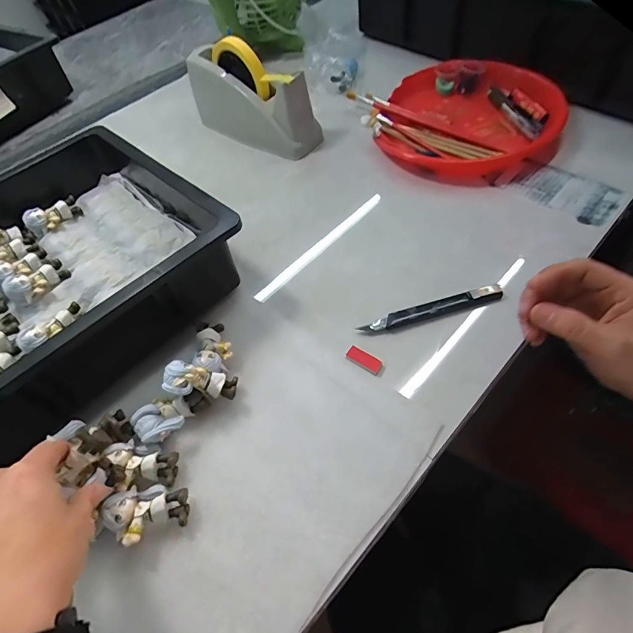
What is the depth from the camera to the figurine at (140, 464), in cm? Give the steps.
Opposite edges: (105, 457), (178, 470)
Physical size across the line of sight ~ 6.1 cm
Apparent size = sqrt((178 - 105)**2 + (470 - 457)**2) = 74 px
Focal length ~ 400 px
Distance from the camera = focal length * physical size / apparent size = 400 * 6.1 / 74 = 33.0 cm
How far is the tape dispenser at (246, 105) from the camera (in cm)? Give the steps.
Opposite edges: (186, 63), (323, 136)
Physical size across the line of sight ~ 22.9 cm
Apparent size = sqrt((323 - 186)**2 + (136 - 63)**2) = 155 px
Distance from the camera = focal length * physical size / apparent size = 400 * 22.9 / 155 = 59.1 cm
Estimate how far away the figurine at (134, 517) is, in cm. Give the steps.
Opposite edges: (101, 523), (188, 492)
Physical size across the line of sight ~ 7.1 cm
Apparent size = sqrt((188 - 101)**2 + (523 - 492)**2) = 92 px
Distance from the camera = focal length * physical size / apparent size = 400 * 7.1 / 92 = 30.9 cm
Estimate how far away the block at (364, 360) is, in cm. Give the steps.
Opposite edges: (348, 350), (381, 370)
Physical size across the line of sight ~ 3.7 cm
Apparent size = sqrt((381 - 348)**2 + (370 - 350)**2) = 39 px
Distance from the camera = focal length * physical size / apparent size = 400 * 3.7 / 39 = 37.9 cm
